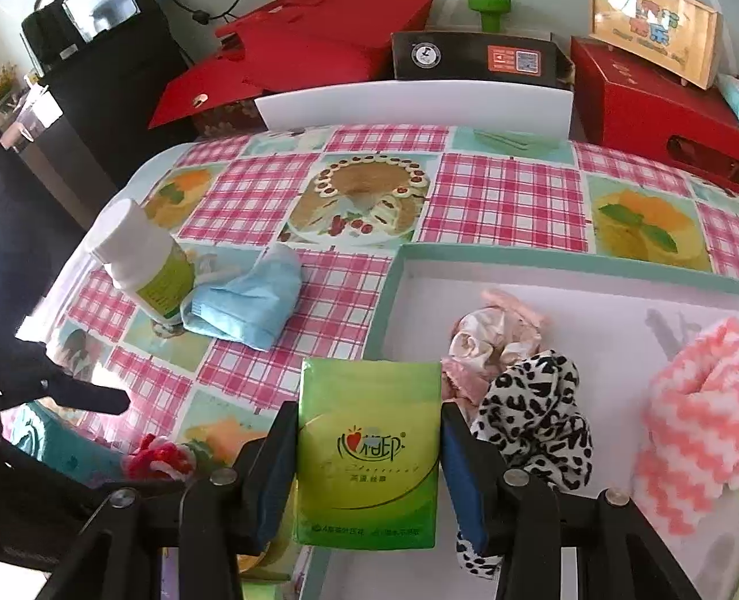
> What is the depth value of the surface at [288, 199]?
Approx. 31.1 cm
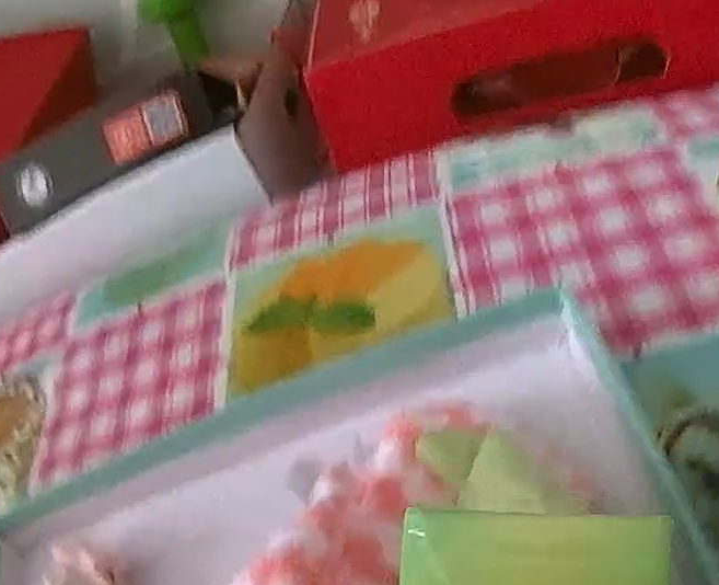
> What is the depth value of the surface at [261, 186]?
Approx. 45.4 cm
